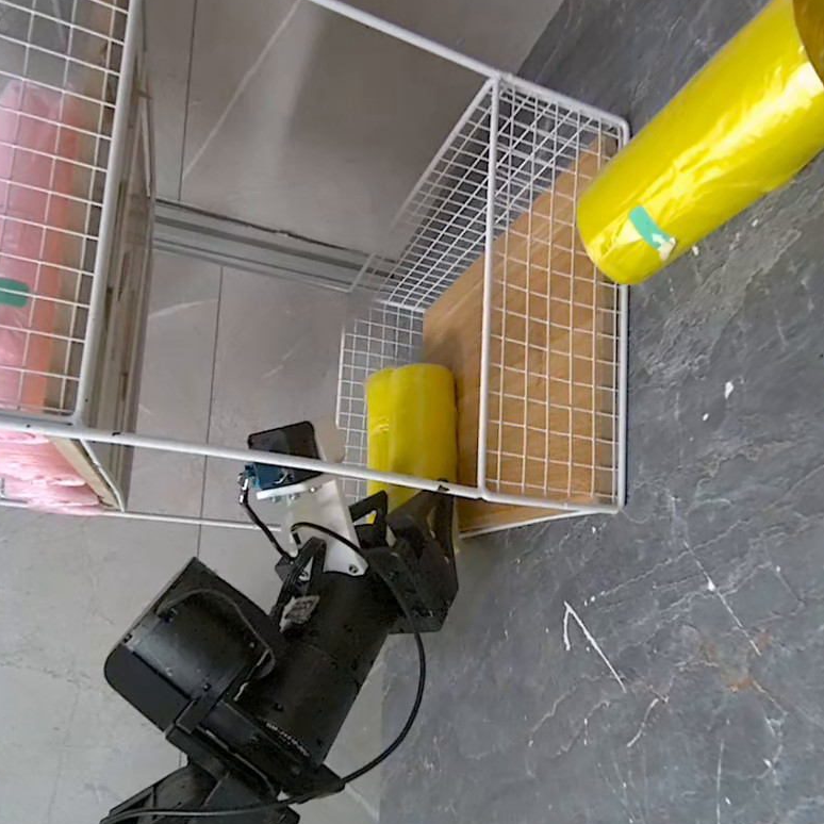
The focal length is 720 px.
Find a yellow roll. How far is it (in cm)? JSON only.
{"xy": [800, 73], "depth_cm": 23.0}
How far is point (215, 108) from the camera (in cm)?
62.2
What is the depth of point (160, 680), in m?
0.34
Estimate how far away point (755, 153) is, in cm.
25.6
